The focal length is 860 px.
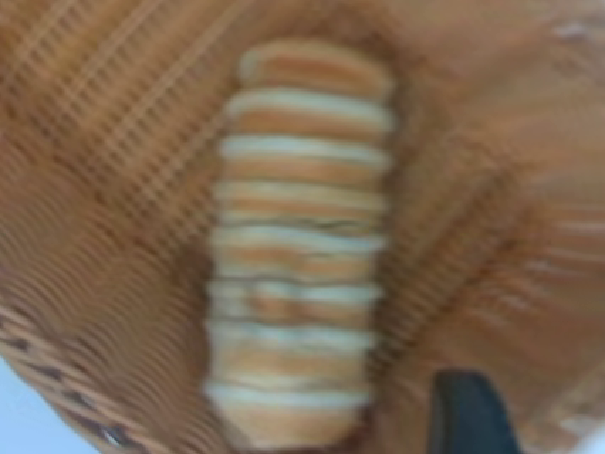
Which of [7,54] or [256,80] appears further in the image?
[7,54]

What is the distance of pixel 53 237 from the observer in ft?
1.017

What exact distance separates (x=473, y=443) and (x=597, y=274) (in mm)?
224

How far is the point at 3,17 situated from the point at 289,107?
120mm

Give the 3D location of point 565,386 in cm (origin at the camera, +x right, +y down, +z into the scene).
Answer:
(8.5, 5.2, 28.5)

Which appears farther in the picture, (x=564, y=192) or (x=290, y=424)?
(x=564, y=192)

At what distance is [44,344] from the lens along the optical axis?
27.5 centimetres

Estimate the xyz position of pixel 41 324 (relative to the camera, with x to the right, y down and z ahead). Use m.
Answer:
(-0.085, 0.032, 0.279)

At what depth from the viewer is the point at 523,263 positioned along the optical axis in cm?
34.7

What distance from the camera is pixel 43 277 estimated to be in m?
0.293

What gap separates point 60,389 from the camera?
10.91 inches

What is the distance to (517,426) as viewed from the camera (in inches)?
11.24

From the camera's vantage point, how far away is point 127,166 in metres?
0.341

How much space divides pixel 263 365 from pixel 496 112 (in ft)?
0.425

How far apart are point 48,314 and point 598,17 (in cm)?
20.0

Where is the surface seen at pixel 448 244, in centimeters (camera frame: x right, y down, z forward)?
(5.9, 0.7, 35.6)

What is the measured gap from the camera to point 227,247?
0.309m

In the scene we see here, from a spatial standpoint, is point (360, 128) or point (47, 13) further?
point (47, 13)

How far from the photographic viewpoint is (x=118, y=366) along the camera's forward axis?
0.294 meters

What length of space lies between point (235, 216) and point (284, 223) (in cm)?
1.9

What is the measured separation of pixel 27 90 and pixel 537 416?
0.725 ft
